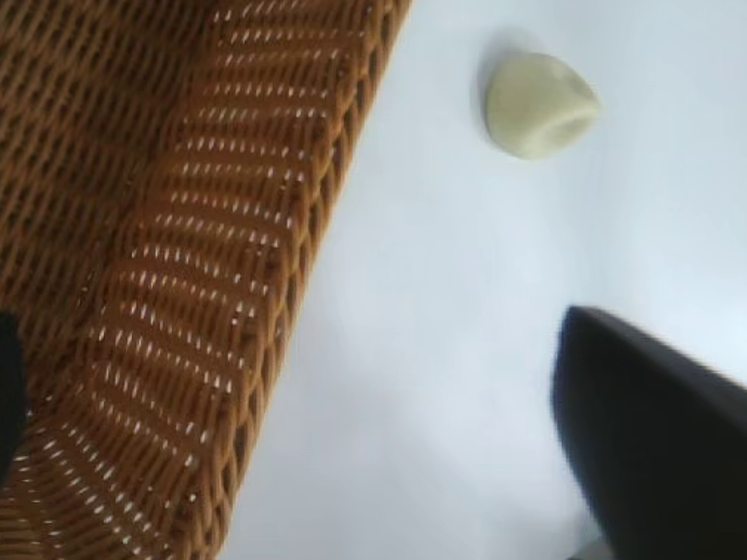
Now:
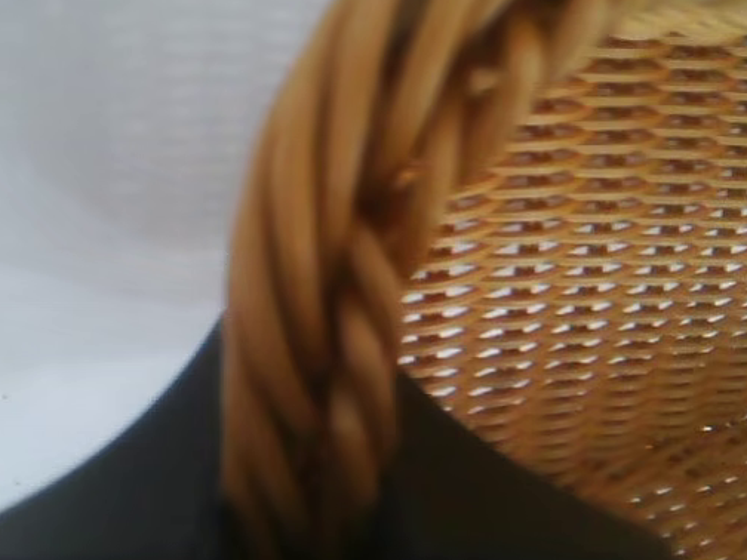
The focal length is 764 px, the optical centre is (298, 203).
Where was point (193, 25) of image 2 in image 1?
out of view
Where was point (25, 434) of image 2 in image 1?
out of view
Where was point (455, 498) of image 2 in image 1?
on the gripper
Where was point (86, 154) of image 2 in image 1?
out of view
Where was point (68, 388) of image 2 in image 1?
out of view
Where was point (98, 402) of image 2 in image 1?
out of view
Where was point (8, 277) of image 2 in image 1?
out of view
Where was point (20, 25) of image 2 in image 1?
out of view
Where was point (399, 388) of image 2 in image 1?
on the gripper
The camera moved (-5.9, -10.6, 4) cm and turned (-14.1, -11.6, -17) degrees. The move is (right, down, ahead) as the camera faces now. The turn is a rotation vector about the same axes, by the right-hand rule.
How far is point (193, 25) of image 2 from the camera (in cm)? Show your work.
Same point in image 1: out of view, so can't triangulate
Estimated depth ~ 19.5 cm
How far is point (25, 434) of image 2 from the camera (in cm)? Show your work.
Same point in image 1: out of view, so can't triangulate
Estimated depth ~ 22.2 cm
